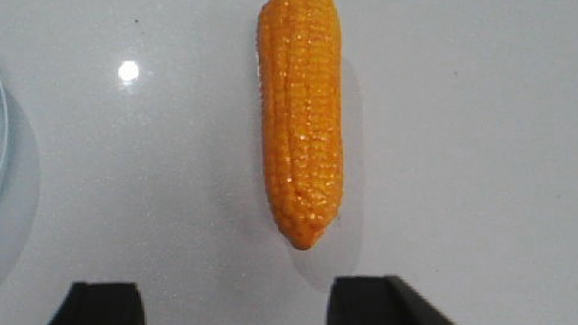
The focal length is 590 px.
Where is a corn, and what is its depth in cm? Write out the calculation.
Location: (300, 33)
Edges: (263, 118), (340, 117)
Size in the image = sqrt((340 - 263)^2 + (118 - 117)^2) = 77 px
Actual size ≈ 3.7 cm
Depth = focal length * actual size / size in the image = 590 * 3.7 / 77 = 28.4 cm
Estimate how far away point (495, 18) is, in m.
0.334
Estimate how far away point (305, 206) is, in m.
0.272
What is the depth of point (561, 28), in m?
0.328
